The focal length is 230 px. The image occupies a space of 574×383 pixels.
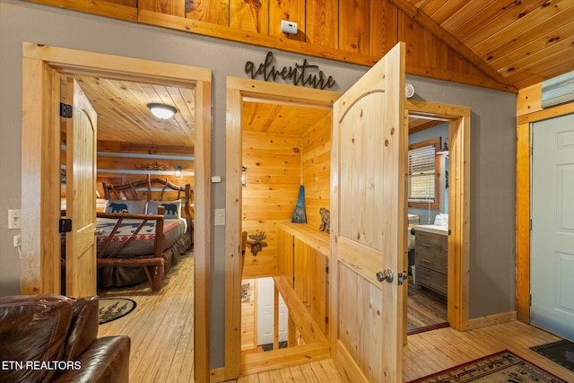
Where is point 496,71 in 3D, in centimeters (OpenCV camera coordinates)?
(209, -120, 231)

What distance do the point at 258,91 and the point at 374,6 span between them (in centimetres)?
131

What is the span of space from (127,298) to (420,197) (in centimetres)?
462

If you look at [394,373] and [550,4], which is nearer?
[394,373]

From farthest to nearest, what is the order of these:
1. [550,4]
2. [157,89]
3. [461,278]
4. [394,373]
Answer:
[157,89] > [461,278] > [550,4] > [394,373]

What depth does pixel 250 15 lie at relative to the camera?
1715mm

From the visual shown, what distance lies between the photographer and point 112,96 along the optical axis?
291 cm

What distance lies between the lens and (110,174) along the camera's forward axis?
220 inches

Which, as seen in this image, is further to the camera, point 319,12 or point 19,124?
point 319,12

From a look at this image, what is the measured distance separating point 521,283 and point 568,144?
4.63 ft

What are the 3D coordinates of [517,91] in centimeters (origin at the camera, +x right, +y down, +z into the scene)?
(242, -105, 244)

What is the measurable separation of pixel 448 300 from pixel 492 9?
8.53 feet

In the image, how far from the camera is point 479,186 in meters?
2.31

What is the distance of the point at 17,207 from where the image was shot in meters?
1.36

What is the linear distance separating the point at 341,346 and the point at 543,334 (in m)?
2.05

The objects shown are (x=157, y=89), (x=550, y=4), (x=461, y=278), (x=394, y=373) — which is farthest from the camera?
(x=157, y=89)

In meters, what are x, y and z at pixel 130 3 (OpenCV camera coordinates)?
(-1.02, -1.23, 1.51)

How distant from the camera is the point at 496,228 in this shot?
2371mm

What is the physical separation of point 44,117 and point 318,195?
9.71 feet

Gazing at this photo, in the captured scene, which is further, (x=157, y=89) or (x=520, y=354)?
(x=157, y=89)

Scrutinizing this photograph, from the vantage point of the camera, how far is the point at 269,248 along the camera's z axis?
169 inches

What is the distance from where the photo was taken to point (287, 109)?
311 centimetres

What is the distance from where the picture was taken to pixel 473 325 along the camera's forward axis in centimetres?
227
